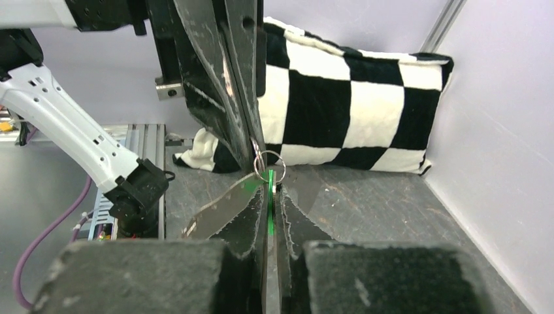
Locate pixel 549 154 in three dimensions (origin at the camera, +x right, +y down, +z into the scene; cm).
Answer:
(55.2, -0.8, 56.6)

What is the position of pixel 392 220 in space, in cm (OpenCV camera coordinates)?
(28.4, 15.0, 68.2)

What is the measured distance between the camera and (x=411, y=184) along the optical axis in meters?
0.794

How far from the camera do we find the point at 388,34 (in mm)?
747

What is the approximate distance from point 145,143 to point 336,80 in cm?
48.1

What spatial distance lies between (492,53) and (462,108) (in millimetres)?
137

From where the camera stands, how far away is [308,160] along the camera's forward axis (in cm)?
68.1

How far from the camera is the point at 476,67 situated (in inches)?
27.27

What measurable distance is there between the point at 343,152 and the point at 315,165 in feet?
0.343

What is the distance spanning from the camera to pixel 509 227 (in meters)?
0.637

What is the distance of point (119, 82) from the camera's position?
65.8cm

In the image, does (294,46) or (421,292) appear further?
(294,46)

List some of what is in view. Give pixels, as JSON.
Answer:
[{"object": "keyring", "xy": [282, 167]}]

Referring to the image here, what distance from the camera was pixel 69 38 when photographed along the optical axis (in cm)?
57.0

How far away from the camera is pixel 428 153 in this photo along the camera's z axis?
83.2cm

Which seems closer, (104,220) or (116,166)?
(116,166)

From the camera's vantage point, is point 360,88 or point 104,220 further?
point 360,88

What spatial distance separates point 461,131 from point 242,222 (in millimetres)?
818
